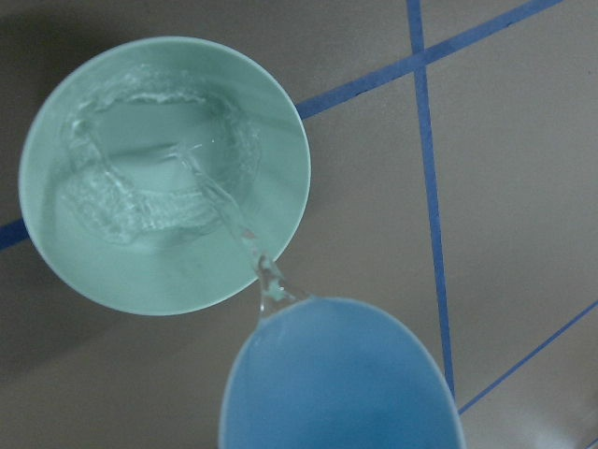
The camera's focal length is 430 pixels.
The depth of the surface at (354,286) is 31.6 cm.
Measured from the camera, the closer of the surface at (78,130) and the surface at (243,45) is the surface at (78,130).
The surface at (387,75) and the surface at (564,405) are 60.0 cm apart.
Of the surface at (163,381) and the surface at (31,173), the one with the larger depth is the surface at (163,381).
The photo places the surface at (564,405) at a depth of 61.9 cm.
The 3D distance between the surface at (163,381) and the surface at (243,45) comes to 20.0 cm.
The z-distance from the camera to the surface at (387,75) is 26.3 cm.
